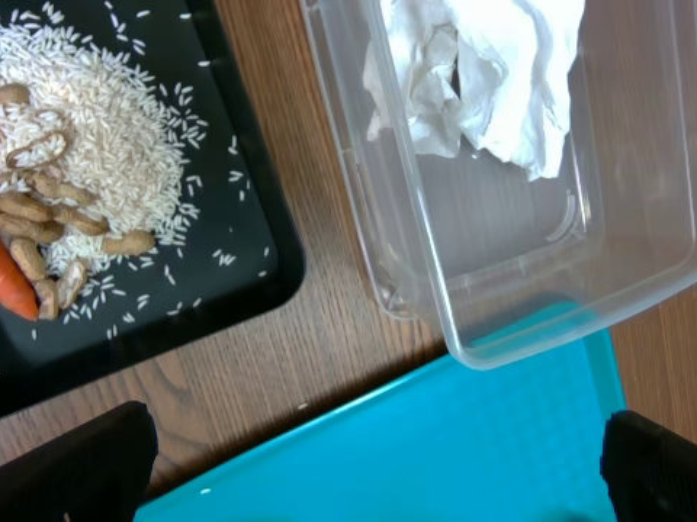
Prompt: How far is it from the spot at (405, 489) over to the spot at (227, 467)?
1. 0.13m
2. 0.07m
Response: 1

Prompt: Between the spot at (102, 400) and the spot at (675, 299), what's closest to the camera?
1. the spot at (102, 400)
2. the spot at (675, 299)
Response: 1

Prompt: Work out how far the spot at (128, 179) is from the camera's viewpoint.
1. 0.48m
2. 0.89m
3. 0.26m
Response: 3

